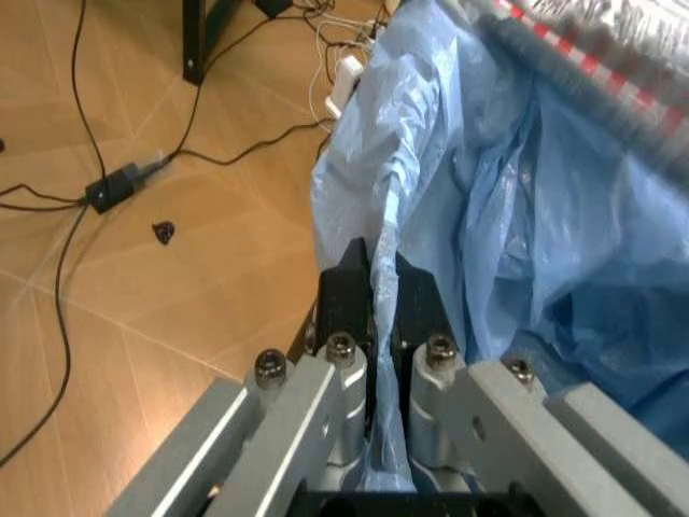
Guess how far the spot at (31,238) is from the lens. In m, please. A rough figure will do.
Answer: around 0.78 m
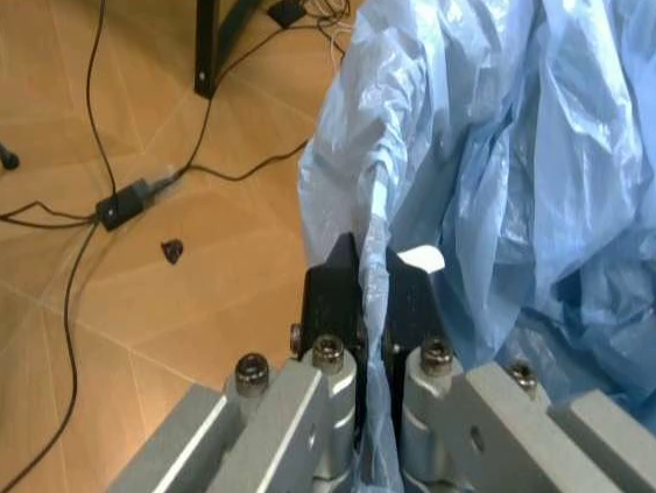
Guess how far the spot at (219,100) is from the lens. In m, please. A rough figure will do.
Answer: around 1.22 m
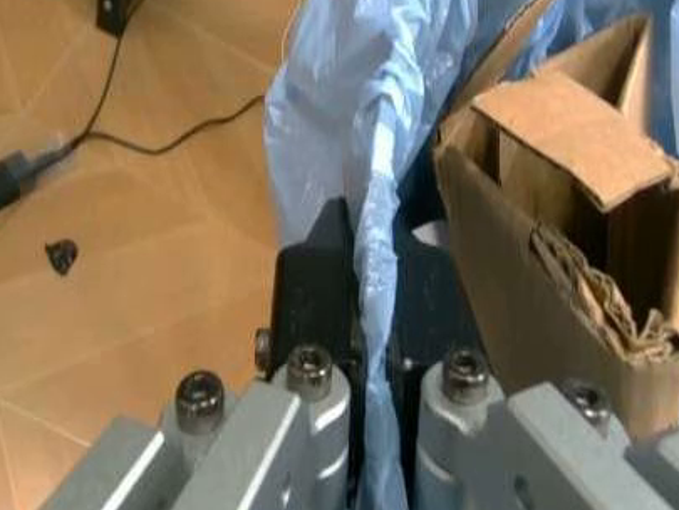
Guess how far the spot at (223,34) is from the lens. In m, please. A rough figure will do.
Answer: around 1.31 m
